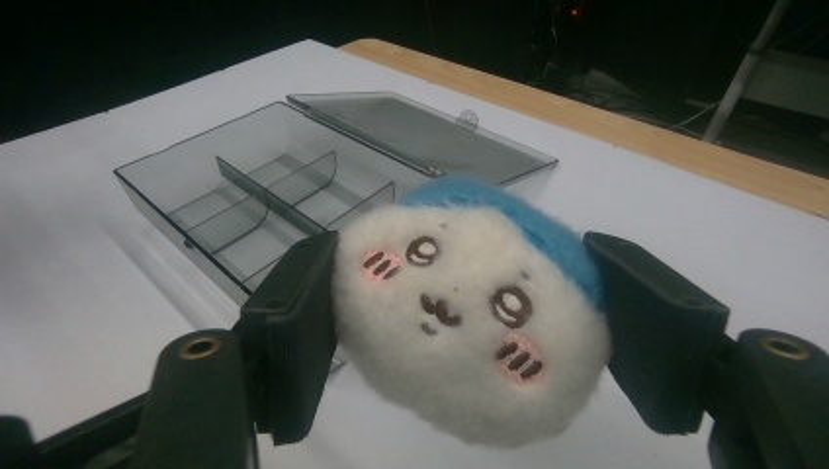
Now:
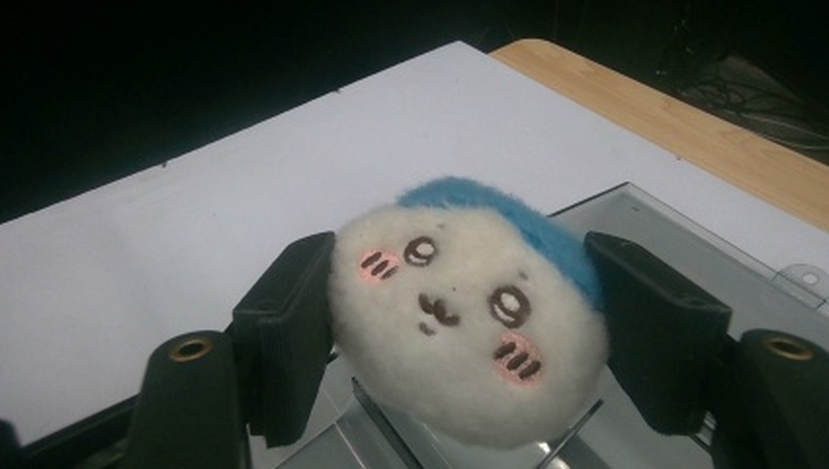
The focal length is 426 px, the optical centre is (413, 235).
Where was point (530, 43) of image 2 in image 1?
[369, 42]
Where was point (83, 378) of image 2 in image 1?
[73, 197]
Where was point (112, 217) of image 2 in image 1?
[77, 140]
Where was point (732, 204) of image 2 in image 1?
[453, 101]
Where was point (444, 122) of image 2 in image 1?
[292, 81]
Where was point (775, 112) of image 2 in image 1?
[628, 108]
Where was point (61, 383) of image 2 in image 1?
[61, 200]
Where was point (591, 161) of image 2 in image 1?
[378, 90]
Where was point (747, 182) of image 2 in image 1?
[479, 98]
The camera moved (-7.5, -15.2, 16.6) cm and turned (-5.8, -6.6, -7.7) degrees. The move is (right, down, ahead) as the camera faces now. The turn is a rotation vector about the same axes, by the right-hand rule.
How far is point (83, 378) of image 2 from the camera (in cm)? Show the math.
In image 1: (73, 197)
Lens distortion: small
Without the rotation = (73, 197) rotated by (5.8, 6.6, 7.7) degrees = (152, 118)
Disparity in y = 118 − 378 = -260 px
Pixels from centre = 118 − 235 = -117 px
Depth = (focal length × move down − pixels from centre × move ahead) / disparity = (426 × (-15.2) − (-117) × 16.6) / (-260) = (-6475.2 − (-1942.2)) / (-260) = -4533 / (-260) = 17.4 cm
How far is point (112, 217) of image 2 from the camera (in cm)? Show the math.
In image 1: (77, 140)
Lens distortion: small
Without the rotation = (77, 140) rotated by (5.8, 6.6, 7.7) degrees = (158, 63)
Disparity in y = 63 − 217 = -154 px
Pixels from centre = 63 − 235 = -172 px
Depth = (focal length × move down − pixels from centre × move ahead) / disparity = (426 × (-15.2) − (-172) × 16.6) / (-154) = (-6475.2 − (-2855.2)) / (-154) = -3620 / (-154) = 23.5 cm
